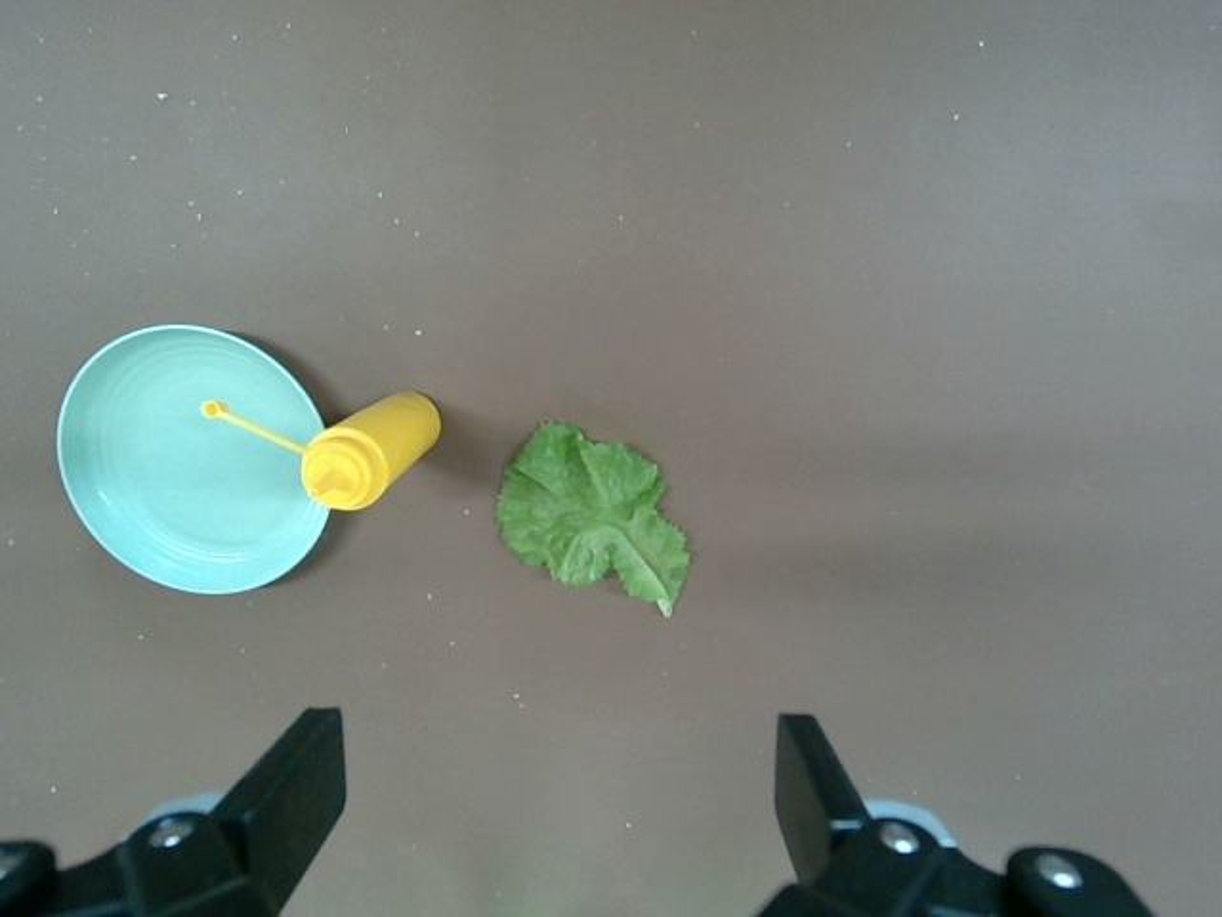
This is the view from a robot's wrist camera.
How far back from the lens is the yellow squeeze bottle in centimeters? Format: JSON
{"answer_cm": 39.5}
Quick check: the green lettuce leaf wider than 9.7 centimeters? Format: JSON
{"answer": true}
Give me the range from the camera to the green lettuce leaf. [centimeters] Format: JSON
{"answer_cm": 54.8}
